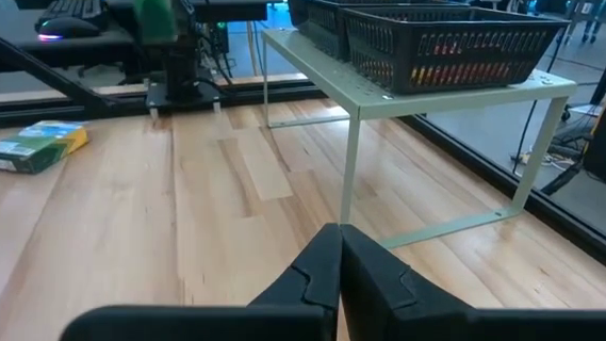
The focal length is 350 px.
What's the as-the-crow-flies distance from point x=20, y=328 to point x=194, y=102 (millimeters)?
That's roughly 431 millimeters.

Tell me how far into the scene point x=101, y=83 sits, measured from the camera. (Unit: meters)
Point x=101, y=83 sits about 0.893 meters away.

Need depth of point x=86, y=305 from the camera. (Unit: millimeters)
I'd say 277 millimeters.

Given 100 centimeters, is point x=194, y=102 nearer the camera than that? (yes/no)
yes

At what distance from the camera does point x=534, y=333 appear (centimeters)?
It's about 3.4 centimeters away.

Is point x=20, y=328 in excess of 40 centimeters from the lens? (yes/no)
no

